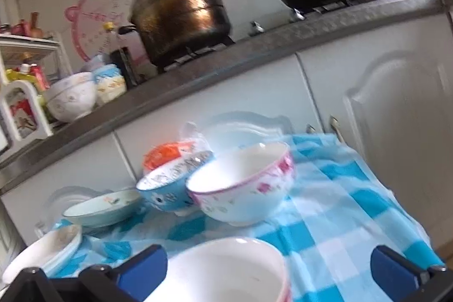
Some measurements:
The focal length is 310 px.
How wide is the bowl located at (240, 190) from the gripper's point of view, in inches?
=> 4.1 in.
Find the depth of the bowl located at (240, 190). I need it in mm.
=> 284 mm.
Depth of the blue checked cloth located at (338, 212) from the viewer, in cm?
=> 28.0 cm.
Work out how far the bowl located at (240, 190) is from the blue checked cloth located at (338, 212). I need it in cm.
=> 9.2 cm.
